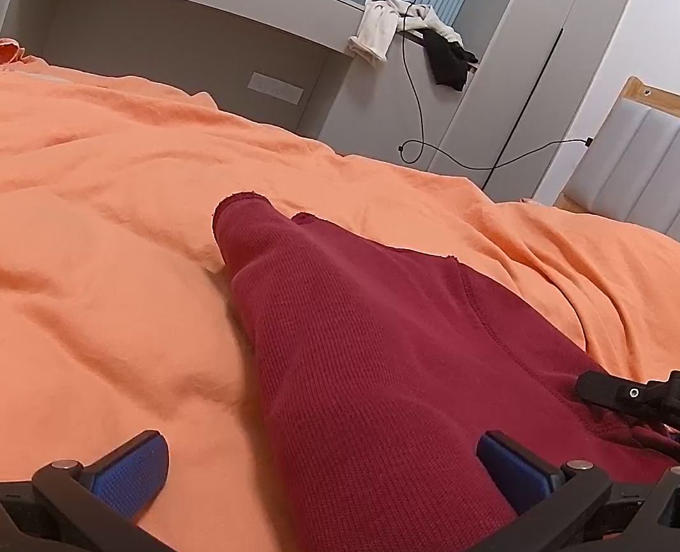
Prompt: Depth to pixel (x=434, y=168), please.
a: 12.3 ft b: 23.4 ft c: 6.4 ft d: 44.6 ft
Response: c

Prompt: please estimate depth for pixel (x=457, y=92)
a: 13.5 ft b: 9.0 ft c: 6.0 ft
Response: c

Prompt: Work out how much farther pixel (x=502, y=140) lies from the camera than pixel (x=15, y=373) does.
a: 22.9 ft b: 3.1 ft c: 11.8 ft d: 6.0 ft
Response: d

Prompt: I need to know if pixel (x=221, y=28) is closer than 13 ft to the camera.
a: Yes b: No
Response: a

